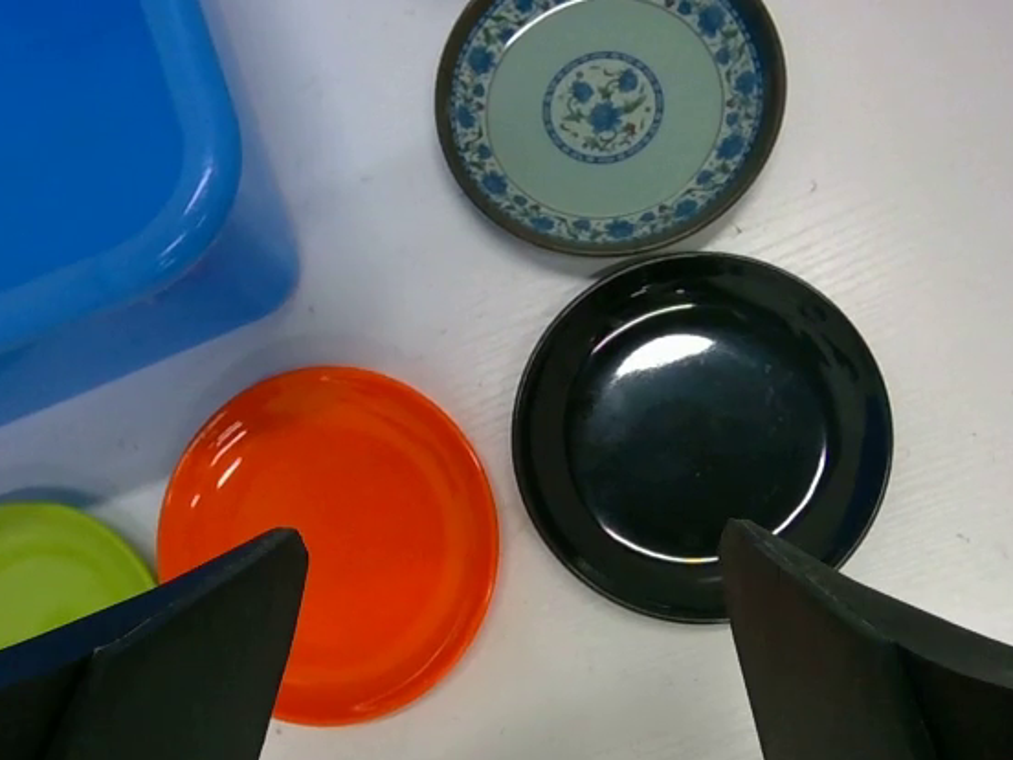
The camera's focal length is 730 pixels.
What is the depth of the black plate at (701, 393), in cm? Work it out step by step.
Actual span ≈ 15.1 cm
Edge pixels: (529, 513), (868, 349)
Apparent span = √((868 − 529)² + (513 − 349)²) = 377 px
Distance from the camera = focal length × actual span / apparent span = 730 × 15.1 / 377 = 29.2 cm
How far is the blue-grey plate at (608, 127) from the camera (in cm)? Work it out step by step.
Actual span ≈ 14.7 cm
Edge pixels: (439, 127), (779, 127)
Apparent span = 779 − 439 = 340 px
Distance from the camera = focal length × actual span / apparent span = 730 × 14.7 / 340 = 31.6 cm
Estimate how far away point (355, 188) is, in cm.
33.8
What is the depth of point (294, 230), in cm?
34.0
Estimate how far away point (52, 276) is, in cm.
21.4
